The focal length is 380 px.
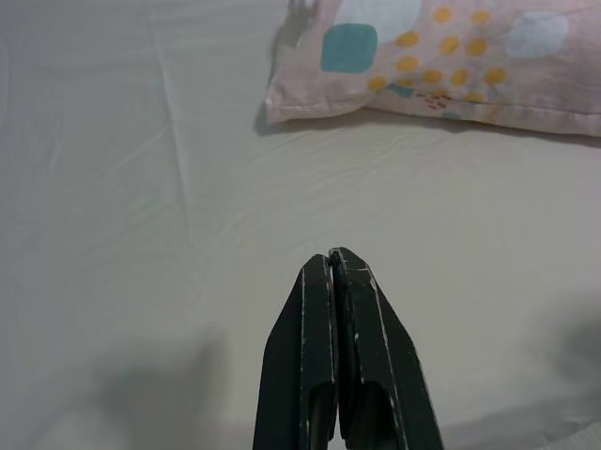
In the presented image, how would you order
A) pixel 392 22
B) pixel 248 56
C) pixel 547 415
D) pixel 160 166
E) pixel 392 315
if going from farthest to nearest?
pixel 248 56
pixel 160 166
pixel 392 22
pixel 547 415
pixel 392 315

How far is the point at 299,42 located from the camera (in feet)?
1.223

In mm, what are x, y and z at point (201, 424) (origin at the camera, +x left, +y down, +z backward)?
(80, 158, -304)

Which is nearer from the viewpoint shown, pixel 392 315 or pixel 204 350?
pixel 392 315

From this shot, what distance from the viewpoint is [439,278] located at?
32.5 cm

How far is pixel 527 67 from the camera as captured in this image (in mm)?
303

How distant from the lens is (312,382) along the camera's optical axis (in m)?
0.064

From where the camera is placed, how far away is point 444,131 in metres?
0.378

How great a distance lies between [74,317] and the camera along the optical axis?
36.9 cm

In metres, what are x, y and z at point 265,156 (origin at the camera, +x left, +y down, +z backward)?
(0.040, -0.076, -0.414)

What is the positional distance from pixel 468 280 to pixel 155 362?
277 millimetres

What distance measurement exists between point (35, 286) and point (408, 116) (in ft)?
1.397

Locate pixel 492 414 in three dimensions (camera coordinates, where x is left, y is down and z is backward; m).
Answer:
(-0.142, 0.141, -0.283)

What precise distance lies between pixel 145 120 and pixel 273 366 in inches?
19.33

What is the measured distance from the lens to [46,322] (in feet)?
1.222

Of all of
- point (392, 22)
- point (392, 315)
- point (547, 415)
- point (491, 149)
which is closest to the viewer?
point (392, 315)

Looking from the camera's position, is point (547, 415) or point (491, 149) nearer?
point (547, 415)

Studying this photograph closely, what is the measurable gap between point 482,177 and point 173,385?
0.331 meters

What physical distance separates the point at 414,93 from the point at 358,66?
2.26 inches

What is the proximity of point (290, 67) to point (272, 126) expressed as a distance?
76 mm

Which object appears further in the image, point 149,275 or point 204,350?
point 149,275

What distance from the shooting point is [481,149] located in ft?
1.198

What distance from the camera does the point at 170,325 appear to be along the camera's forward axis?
34.5 cm
